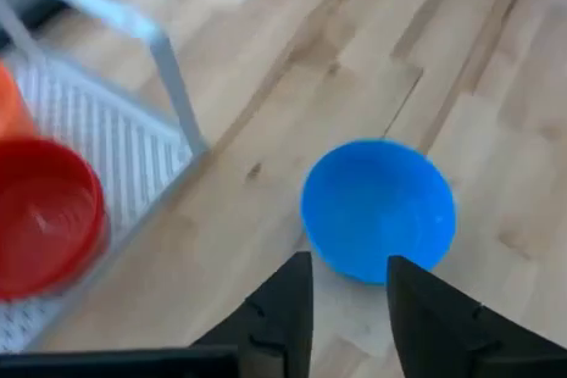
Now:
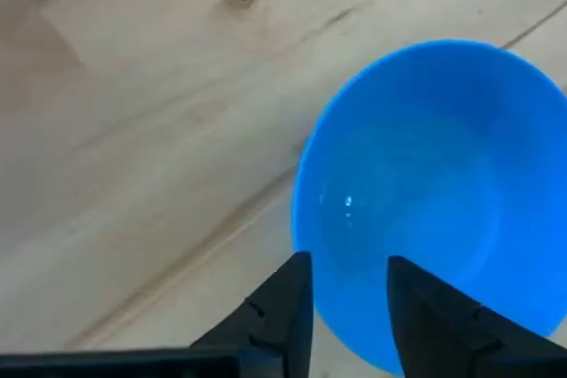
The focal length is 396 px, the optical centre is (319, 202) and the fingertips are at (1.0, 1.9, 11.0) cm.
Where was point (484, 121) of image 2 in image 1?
[385, 175]
